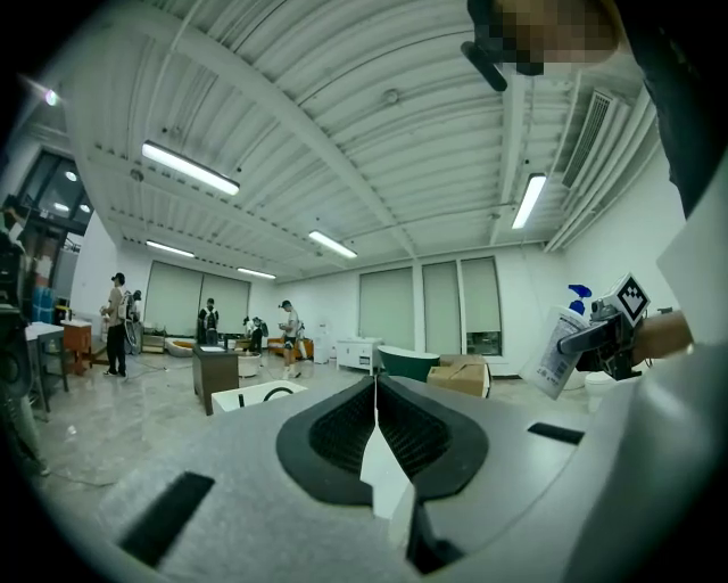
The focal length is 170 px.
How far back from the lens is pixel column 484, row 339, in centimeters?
approximately 311.9 centimeters
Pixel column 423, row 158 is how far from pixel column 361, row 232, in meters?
approximately 1.826 meters
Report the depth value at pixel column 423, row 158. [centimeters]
approximately 153.7 centimeters
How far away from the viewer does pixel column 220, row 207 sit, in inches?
approximately 76.8 inches
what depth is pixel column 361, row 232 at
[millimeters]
approximately 3180 millimeters
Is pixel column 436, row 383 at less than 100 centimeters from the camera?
nope
